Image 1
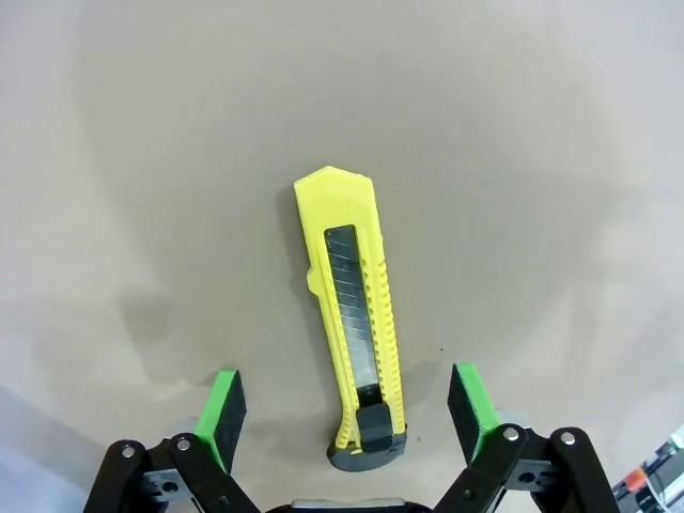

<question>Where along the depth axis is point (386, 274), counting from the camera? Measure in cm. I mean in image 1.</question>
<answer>around 13 cm</answer>
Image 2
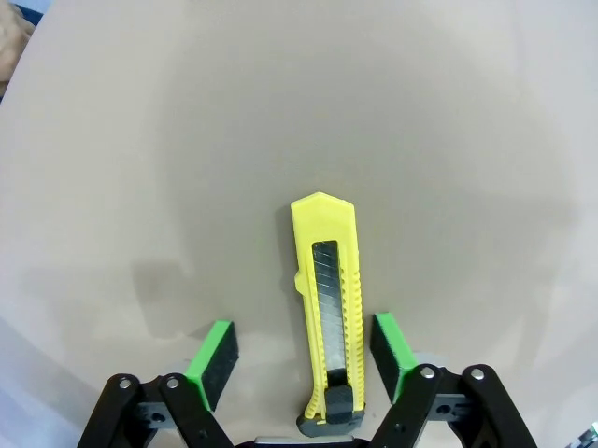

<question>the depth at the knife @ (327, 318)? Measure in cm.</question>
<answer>around 14 cm</answer>
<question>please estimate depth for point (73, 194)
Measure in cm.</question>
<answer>around 12 cm</answer>
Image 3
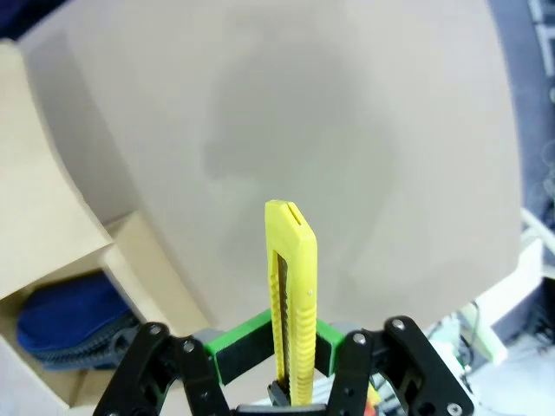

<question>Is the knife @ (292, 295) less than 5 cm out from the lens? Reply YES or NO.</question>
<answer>NO</answer>
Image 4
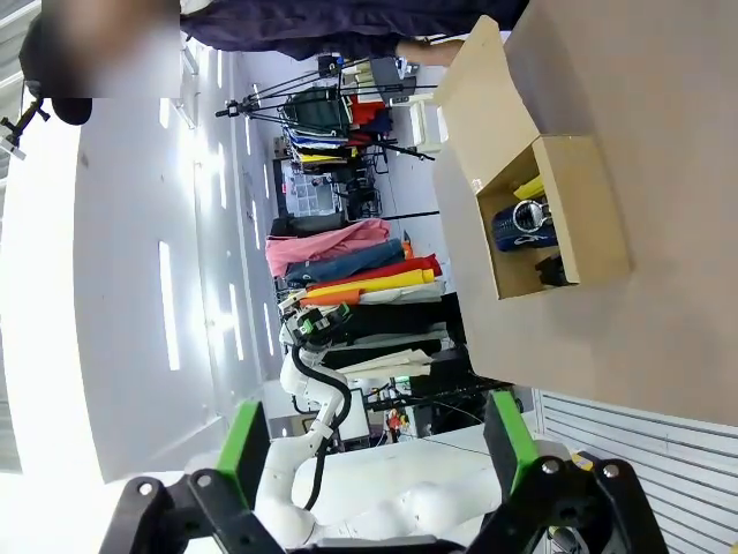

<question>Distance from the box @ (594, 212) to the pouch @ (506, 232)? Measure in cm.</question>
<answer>around 14 cm</answer>
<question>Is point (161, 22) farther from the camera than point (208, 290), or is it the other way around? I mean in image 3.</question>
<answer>point (208, 290)</answer>
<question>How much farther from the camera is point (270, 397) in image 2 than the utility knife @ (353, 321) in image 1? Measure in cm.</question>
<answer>4 cm</answer>
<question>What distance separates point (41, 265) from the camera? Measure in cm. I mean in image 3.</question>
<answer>around 23 cm</answer>
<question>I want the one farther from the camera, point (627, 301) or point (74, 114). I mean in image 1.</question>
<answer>point (627, 301)</answer>
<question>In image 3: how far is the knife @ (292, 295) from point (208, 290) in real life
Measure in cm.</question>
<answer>around 29 cm</answer>
